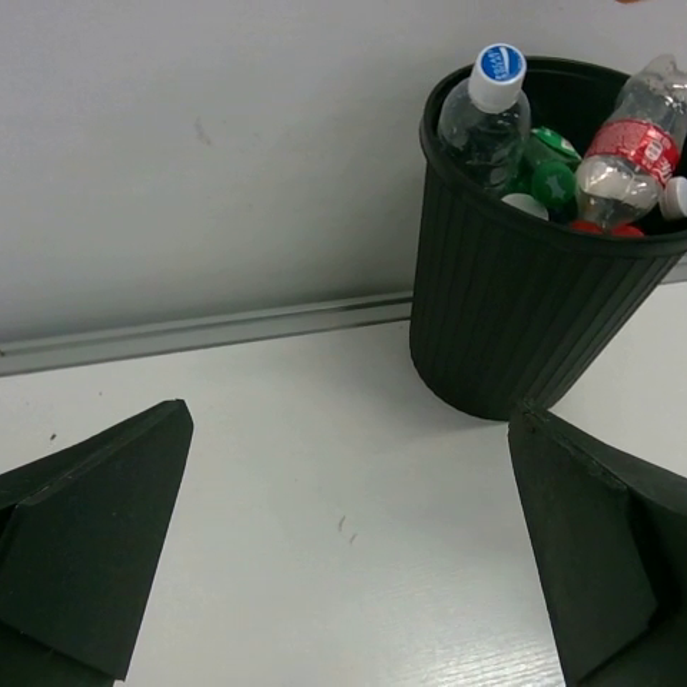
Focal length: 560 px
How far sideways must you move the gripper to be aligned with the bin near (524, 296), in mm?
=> Just about 123 mm to the right.
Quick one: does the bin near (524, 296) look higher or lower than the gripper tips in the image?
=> In the image, the bin near (524, 296) appears higher than the gripper tips.
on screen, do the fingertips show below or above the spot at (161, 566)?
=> In the 2D image, the fingertips are above the spot at (161, 566).
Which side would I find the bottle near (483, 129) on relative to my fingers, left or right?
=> My answer: right.
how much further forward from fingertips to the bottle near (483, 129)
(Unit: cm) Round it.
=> The bottle near (483, 129): 26 cm.
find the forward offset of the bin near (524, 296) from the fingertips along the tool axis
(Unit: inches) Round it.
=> Estimated 8 in.
